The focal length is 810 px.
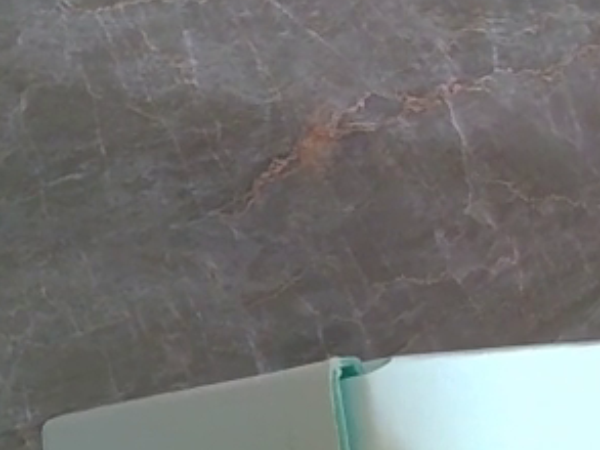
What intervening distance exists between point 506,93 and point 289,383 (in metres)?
0.21

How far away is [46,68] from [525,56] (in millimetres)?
184

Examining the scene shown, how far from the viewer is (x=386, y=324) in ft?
0.76

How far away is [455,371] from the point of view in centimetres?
10.5

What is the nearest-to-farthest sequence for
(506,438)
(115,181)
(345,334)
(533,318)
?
(506,438) < (115,181) < (345,334) < (533,318)

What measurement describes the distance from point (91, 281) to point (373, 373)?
10.3cm

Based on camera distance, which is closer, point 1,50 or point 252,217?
point 1,50

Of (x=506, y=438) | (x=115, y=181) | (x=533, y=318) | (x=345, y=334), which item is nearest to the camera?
(x=506, y=438)

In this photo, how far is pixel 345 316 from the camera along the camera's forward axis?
0.731 ft

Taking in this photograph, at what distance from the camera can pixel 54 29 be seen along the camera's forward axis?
0.639ft

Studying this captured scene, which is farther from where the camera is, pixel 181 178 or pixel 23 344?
pixel 181 178

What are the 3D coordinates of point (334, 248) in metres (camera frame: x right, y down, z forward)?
(0.010, 0.007, 0.227)

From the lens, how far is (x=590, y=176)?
30.8 centimetres

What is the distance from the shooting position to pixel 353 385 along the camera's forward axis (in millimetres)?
98

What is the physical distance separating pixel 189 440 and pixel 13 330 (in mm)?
66

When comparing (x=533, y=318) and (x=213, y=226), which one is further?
(x=533, y=318)

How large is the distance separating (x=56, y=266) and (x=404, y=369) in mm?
105

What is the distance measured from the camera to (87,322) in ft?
0.60

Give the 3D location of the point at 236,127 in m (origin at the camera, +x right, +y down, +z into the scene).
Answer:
(-0.017, -0.026, 0.218)

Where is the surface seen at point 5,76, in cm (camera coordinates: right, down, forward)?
(-6.6, -3.3, 18.5)

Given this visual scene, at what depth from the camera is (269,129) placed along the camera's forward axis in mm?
224

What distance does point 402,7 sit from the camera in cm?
26.8

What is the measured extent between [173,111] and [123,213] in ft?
0.10
